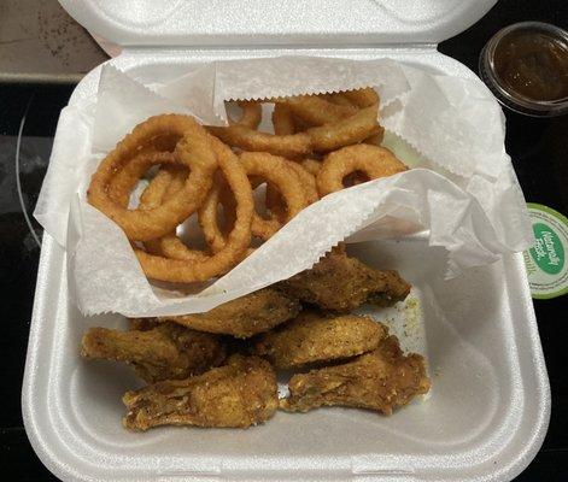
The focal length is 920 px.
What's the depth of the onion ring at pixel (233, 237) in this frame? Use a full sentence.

The camera depth at the onion ring at pixel (233, 237) is 407 mm.

